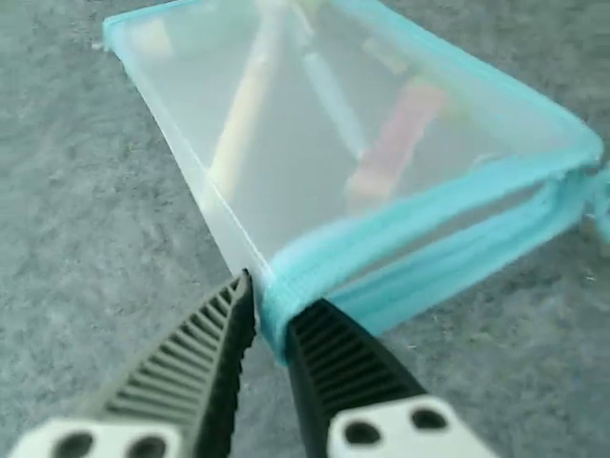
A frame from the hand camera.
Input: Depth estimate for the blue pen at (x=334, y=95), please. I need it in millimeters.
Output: Maybe 218 millimeters.
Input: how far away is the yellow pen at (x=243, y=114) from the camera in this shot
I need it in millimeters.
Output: The depth is 210 millimeters.
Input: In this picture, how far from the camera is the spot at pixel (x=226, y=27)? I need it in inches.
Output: Roughly 9.3 inches.
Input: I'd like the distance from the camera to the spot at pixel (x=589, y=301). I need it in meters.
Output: I'd estimate 0.199 meters.
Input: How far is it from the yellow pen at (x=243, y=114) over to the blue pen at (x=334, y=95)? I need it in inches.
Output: Somewhere around 1.8 inches.
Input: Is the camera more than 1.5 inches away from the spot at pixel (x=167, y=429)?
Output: yes
